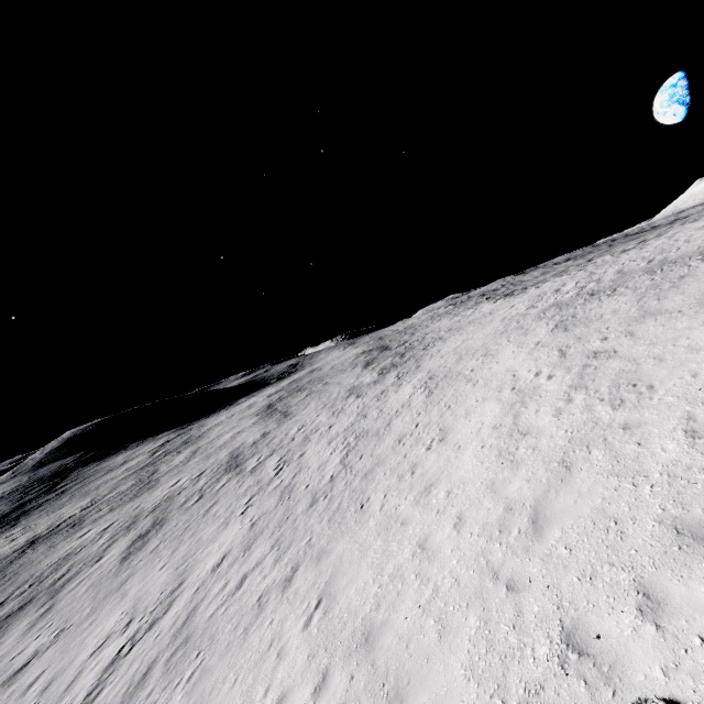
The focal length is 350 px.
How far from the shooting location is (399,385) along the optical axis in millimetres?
24984

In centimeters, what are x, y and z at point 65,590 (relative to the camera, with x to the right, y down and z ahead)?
(-1760, 1463, 2162)

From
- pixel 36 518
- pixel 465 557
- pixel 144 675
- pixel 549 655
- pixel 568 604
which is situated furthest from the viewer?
pixel 36 518

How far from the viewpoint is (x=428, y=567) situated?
780 cm

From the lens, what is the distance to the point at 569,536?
20.2 ft

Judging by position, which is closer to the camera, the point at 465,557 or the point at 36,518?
the point at 465,557

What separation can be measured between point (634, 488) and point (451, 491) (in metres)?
4.43

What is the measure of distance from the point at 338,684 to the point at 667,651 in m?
5.50

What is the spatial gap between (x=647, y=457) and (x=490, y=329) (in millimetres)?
20598

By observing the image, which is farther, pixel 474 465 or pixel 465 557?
pixel 474 465

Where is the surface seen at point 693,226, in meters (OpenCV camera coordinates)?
(20.04, -7.39, 20.66)

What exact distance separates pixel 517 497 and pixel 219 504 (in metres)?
19.5

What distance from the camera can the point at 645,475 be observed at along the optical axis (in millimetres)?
6242

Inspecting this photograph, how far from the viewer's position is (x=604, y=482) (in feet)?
22.0

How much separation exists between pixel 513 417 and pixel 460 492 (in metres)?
3.38

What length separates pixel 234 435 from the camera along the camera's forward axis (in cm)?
3919

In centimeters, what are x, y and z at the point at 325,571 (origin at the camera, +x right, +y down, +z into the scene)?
(-78, 638, 1023)

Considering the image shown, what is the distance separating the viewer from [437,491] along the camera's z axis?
1018 centimetres

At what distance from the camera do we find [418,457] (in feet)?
42.8

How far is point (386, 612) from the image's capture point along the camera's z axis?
747cm

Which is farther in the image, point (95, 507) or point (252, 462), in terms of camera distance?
point (95, 507)

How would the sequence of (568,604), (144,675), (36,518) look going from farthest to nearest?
(36,518), (144,675), (568,604)

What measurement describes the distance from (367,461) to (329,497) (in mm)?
2254
